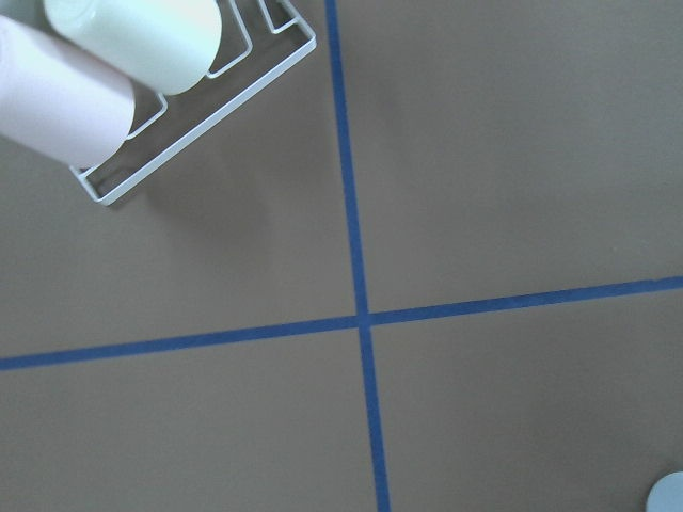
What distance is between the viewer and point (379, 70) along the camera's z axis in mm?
428

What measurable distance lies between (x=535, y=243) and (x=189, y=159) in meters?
0.296

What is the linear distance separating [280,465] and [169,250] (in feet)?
0.638

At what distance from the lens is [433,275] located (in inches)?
15.83

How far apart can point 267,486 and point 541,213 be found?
0.308 m

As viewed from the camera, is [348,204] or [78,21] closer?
[78,21]

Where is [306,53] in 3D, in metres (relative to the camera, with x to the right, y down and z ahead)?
(-0.031, -0.178, 0.431)

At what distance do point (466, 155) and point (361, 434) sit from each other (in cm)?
24.3

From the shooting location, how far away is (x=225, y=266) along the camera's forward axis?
40.8cm

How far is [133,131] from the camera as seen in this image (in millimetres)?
419

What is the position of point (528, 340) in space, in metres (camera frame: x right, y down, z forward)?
(0.148, 0.065, 0.393)

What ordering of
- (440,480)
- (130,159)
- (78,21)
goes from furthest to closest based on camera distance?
(130,159) > (440,480) > (78,21)

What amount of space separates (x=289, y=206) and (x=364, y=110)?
0.343 ft

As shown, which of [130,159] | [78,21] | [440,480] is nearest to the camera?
[78,21]

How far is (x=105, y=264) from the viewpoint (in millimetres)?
411

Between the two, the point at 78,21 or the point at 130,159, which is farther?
the point at 130,159

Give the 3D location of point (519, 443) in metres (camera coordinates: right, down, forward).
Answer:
(0.136, 0.142, 0.382)

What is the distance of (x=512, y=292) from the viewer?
0.398 m

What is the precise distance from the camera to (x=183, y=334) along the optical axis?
15.79 inches

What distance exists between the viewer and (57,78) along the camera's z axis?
0.288 meters

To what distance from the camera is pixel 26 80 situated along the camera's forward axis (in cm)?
27.4
